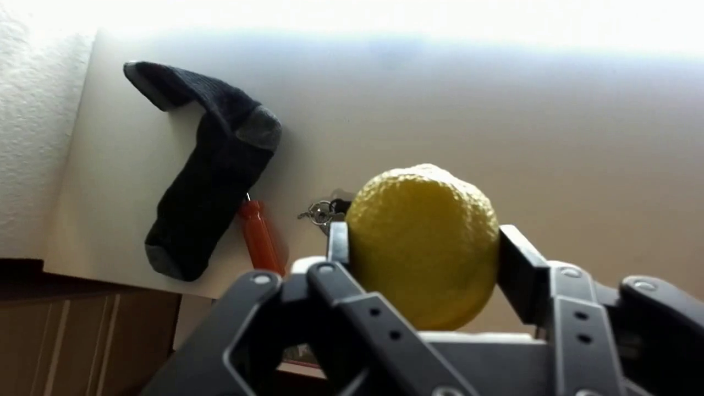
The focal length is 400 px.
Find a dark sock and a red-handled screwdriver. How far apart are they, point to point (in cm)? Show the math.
Dark sock: pixel (238, 135), depth ≈ 42.2 cm
Red-handled screwdriver: pixel (257, 229), depth ≈ 41.4 cm
Difference across the image ≈ 10.0 cm
Depth difference = 42.2 − 41.4 = 0.8 cm
Straight-line distance = √(difference across the image² + depth difference²) = √(10.0² + 0.8²) = 10.0 cm
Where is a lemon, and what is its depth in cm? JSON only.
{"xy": [421, 220], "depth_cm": 14.6}
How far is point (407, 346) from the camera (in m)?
0.083
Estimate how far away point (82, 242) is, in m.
0.470
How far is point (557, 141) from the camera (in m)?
0.414
